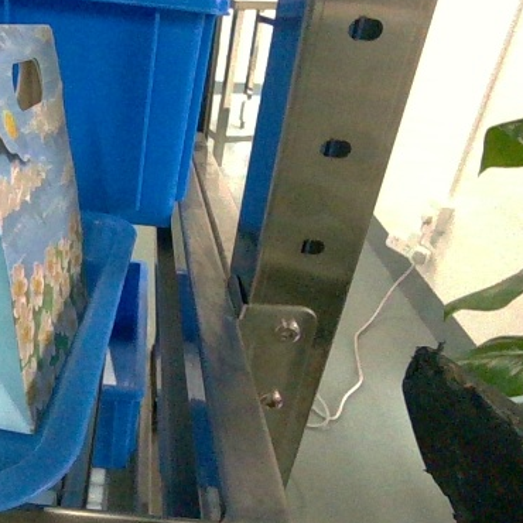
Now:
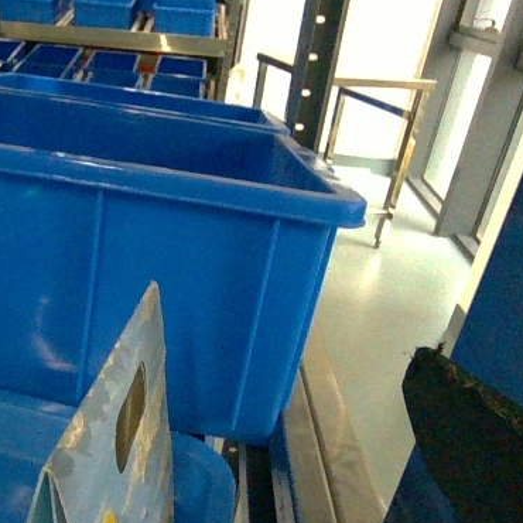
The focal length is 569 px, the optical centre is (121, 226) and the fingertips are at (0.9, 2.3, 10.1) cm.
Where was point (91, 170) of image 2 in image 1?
out of view
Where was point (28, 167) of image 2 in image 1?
out of view
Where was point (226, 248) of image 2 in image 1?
[118, 44]
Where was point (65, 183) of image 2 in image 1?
out of view
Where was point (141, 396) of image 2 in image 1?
[39, 89]
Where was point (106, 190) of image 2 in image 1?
out of view
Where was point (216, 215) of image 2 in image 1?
[108, 16]
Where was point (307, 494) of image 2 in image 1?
[196, 240]
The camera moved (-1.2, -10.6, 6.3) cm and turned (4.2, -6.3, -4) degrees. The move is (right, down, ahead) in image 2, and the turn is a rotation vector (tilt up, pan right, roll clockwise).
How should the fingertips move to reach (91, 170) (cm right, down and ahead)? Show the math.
Same point in image 1: out of view, so can't triangulate
Estimated depth ≈ 31.5 cm
Right of the camera = (x - centre x) · depth / focal length = (91 - 121) · 31.5 / 569 = -1.7 cm
Down from the camera = (y - centre y) · depth / focal length = (170 - 226) · 31.5 / 569 = -3.1 cm
Offset = (right, down, depth) - fingertips = (-1.7, -3.1, 31.5) - (0.9, 2.3, 10.1) = (-2.6, -5.4, 21.4) cm
Is that point where the fingertips would close? no
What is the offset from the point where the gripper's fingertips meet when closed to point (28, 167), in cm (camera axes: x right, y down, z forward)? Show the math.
Same point in image 1: out of view, so can't triangulate
Estimated depth ≈ 31.9 cm
Right of the camera = (x - centre x) · depth / focal length = (28 - 121) · 31.9 / 569 = -5.2 cm
Down from the camera = (y - centre y) · depth / focal length = (167 - 226) · 31.9 / 569 = -3.3 cm
Offset = (right, down, depth) - fingertips = (-5.2, -3.3, 31.9) - (0.9, 2.3, 10.1) = (-6.1, -5.6, 21.8) cm
Is that point where the fingertips would close? no
